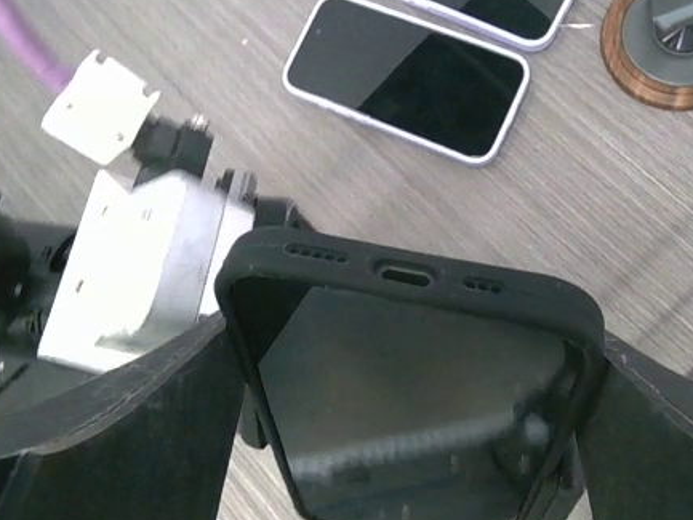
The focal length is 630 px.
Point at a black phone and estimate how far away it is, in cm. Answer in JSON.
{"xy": [423, 383], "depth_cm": 12.8}
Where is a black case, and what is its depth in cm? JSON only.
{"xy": [284, 255], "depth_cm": 11.4}
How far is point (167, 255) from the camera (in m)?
0.144
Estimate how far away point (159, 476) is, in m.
0.097
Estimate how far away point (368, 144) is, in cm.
40.1
